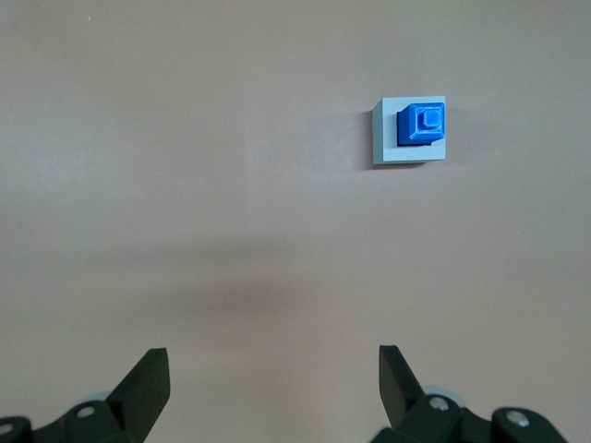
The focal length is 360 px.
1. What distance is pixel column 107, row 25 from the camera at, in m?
around 0.582m
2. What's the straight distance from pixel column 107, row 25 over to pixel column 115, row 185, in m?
around 0.265m
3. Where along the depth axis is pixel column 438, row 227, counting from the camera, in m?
around 0.607m
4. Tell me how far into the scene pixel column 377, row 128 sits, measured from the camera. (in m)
around 0.559m
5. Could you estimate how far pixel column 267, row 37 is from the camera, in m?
around 0.581m
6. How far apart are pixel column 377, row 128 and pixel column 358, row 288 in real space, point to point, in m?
around 0.269m
